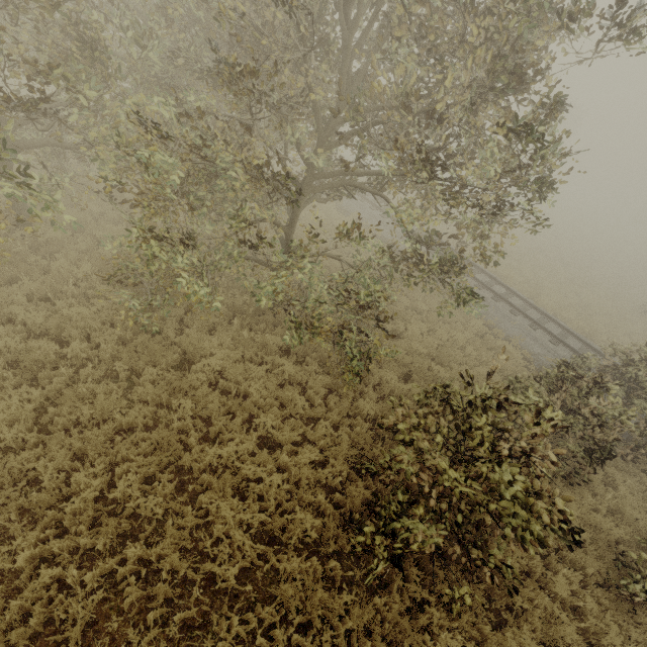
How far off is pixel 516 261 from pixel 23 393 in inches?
996

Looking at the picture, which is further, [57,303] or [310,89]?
[57,303]

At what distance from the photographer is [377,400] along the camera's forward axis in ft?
30.3

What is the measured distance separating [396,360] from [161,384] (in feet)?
22.8

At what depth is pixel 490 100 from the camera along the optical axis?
523 centimetres

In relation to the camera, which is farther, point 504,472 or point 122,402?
point 122,402

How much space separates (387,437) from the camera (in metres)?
8.41

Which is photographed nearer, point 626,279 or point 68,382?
point 68,382

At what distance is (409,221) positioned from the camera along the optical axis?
6051mm

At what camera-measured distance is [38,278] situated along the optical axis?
8.48 m

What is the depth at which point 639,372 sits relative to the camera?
9469mm

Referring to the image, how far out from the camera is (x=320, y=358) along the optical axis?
971cm

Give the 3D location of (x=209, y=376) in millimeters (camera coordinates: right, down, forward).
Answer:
(-2764, 1290, 7863)

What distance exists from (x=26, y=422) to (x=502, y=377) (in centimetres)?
1332

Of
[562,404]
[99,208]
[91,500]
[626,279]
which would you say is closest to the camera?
[91,500]

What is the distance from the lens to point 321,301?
6.00 m

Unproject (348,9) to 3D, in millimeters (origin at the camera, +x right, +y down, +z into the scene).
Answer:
(468, -5932, 6113)

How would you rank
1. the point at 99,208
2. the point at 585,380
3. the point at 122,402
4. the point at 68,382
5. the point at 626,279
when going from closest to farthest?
1. the point at 122,402
2. the point at 68,382
3. the point at 585,380
4. the point at 99,208
5. the point at 626,279

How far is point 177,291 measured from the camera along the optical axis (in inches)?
353

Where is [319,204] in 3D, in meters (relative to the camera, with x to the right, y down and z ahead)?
(-0.19, -6.53, 17.80)

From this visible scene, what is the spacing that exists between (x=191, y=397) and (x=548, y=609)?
832 cm

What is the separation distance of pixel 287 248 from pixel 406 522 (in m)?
6.86

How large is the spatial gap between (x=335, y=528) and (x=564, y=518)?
12.3 ft
